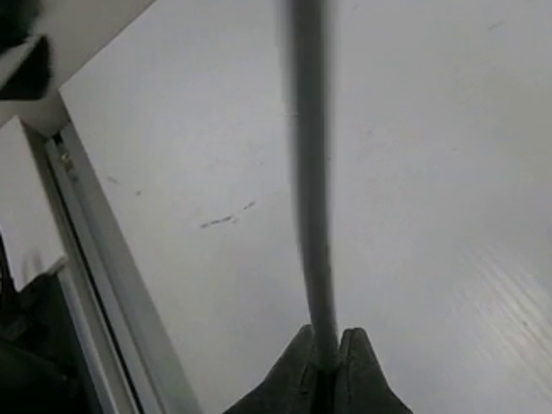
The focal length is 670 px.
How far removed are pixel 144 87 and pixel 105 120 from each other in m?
0.042

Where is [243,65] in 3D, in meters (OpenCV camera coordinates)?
(-0.022, -0.103, 0.500)

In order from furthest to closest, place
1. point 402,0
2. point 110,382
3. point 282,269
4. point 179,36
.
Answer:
point 179,36, point 402,0, point 110,382, point 282,269

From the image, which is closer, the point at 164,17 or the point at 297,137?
the point at 297,137

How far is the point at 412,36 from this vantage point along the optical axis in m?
0.425

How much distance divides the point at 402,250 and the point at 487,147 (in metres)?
0.073

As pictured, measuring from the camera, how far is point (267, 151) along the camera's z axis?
44.2 cm

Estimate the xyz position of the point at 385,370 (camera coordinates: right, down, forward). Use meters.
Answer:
(0.054, 0.081, 0.320)

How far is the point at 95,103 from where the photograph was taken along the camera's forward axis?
22.77 inches

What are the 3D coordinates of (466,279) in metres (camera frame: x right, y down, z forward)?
(0.095, 0.036, 0.321)

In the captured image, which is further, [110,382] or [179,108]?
[179,108]

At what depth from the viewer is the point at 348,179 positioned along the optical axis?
394mm

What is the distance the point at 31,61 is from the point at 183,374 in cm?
28.8

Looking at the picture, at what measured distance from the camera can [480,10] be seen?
405 mm

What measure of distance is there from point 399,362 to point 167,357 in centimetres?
15.1

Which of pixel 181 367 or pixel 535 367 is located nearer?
pixel 535 367

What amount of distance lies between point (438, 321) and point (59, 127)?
426 millimetres

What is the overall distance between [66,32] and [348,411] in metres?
0.564

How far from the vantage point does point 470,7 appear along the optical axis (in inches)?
16.17

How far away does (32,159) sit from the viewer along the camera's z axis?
22.60 inches

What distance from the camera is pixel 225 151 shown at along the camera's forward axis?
1.521ft

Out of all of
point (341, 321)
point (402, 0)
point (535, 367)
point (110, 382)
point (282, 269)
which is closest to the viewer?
point (535, 367)

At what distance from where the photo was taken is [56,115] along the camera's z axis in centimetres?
62.1
